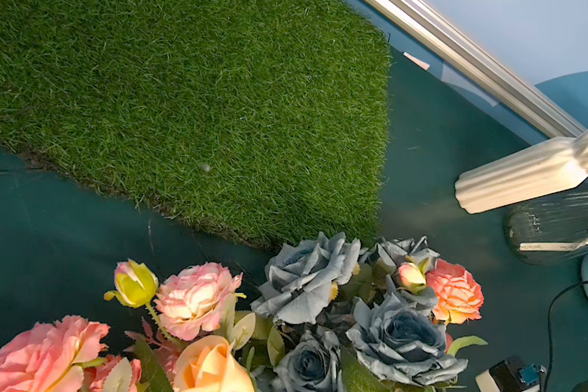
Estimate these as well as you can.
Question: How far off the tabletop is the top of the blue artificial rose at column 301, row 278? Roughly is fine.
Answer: Approximately 0.10 metres

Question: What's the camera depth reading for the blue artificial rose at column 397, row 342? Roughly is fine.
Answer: Approximately 0.28 metres

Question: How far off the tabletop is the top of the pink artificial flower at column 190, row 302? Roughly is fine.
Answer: Approximately 0.07 metres

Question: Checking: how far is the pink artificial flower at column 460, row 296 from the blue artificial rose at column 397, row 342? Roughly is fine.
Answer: Approximately 0.15 metres

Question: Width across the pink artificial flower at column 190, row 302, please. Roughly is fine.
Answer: Approximately 0.05 metres

